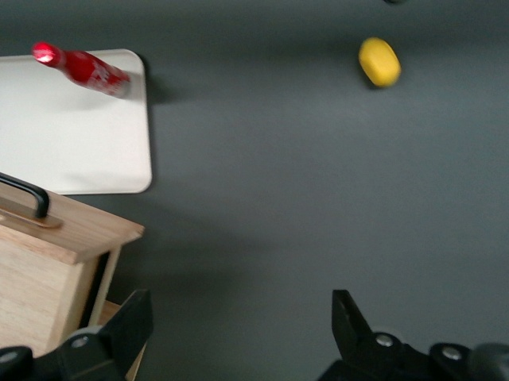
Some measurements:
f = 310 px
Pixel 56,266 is 0.28 meters above the table.
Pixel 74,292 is 0.31 meters above the table.
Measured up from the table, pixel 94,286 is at 0.28 meters.
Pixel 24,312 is 0.27 meters above the table.
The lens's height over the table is 0.58 meters.
